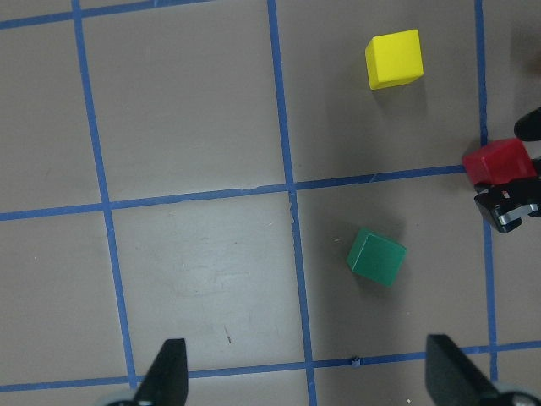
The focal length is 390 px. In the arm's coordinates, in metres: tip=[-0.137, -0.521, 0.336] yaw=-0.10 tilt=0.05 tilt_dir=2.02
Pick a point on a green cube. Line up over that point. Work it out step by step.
Green cube: at (376, 257)
Where the gripper would land: (292, 231)
Error right in the image ≈ 0.095 m
Error up in the image ≈ -0.026 m
Image right, in the arm's axes = (cos(yaw), sin(yaw)) = (cos(-0.10), sin(-0.10)) = (0.995, -0.100)
Image up, in the arm's axes = (-sin(yaw), cos(yaw)) = (0.100, 0.995)
Move = error right × image right + error up × image up = 0.095 × (0.995, -0.100) + (-0.026) × (0.100, 0.995) = (0.092, -0.035) m
Goal = tip + move = (-0.137, -0.521) + (0.092, -0.035) = (-0.045, -0.556) m
Length of the move = √(0.092² + (-0.035)²) = 0.098 m
Already lined up (within 0.02 m)? 0.098 ≥ 0.02, so no
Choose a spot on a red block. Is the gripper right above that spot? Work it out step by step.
Red block: at (502, 161)
Where the gripper would land: (292, 231)
Error right in the image ≈ 0.233 m
Error up in the image ≈ 0.081 m
Image right, in the arm's axes = (cos(yaw), sin(yaw)) = (cos(-0.10), sin(-0.10)) = (0.995, -0.100)
Image up, in the arm's axes = (-sin(yaw), cos(yaw)) = (0.100, 0.995)
Move = error right × image right + error up × image up = 0.233 × (0.995, -0.100) + 0.081 × (0.100, 0.995) = (0.240, 0.057) m
Goal = tip + move = (-0.137, -0.521) + (0.240, 0.057) = (0.103, -0.464) m
Length of the move = √(0.240² + 0.057²) = 0.247 m
Lined up (within 0.02 m)? 0.247 ≥ 0.02, so no
